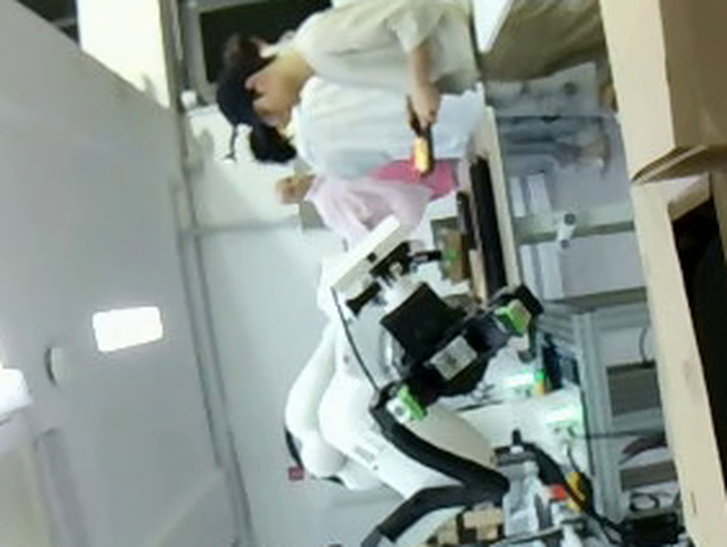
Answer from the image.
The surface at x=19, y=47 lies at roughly three hundred fifty-nine centimetres from the camera.
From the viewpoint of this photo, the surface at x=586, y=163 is four hundred twenty-nine centimetres away.
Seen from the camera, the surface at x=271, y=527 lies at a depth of five hundred eighty-one centimetres.
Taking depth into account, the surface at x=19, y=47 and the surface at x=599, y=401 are two hundred sixty-nine centimetres apart.
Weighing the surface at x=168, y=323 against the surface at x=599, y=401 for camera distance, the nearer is the surface at x=599, y=401.
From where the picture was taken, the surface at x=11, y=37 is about three hundred forty-eight centimetres away.
